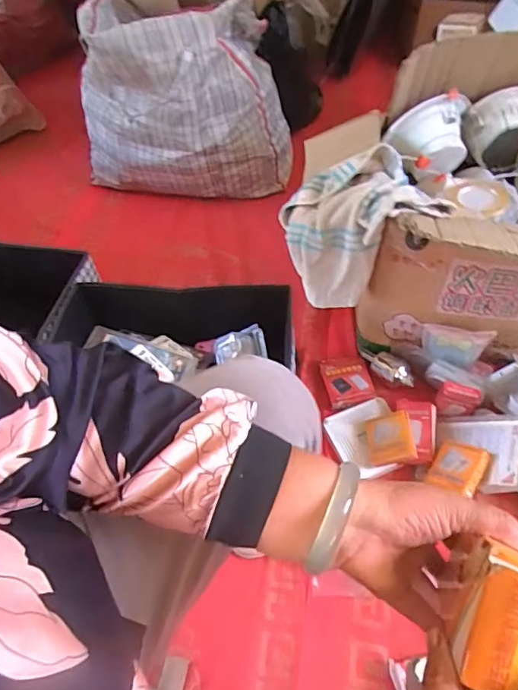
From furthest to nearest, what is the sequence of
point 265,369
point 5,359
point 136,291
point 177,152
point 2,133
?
point 2,133 > point 177,152 > point 136,291 > point 265,369 > point 5,359

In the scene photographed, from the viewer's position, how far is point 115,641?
27.7cm

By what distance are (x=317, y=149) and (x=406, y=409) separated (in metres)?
0.530

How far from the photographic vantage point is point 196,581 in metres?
0.430

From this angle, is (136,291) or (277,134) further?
(277,134)

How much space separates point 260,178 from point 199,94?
0.987 ft

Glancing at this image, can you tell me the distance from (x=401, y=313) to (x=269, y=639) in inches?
22.29

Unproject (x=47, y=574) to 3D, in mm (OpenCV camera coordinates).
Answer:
(-107, 116, 249)

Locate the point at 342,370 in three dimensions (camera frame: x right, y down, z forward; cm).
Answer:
(16.5, 4.9, 96.6)

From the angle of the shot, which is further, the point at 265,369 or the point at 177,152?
the point at 177,152

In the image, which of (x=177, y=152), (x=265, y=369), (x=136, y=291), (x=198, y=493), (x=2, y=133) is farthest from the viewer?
(x=2, y=133)

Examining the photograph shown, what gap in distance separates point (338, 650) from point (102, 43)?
3.893 ft

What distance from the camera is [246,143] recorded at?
1.191m

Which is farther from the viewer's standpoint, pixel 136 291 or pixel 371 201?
pixel 136 291

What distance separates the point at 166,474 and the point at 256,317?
632 mm

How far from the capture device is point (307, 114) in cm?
148.7

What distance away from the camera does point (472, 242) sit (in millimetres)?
588

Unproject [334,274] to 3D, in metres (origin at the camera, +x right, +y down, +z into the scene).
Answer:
(0.122, -0.114, 0.787)

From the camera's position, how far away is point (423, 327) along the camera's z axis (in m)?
0.868

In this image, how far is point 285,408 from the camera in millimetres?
429

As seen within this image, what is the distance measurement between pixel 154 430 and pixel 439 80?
83.1 centimetres

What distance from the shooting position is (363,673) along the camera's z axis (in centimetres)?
69.9

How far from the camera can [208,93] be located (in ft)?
3.518
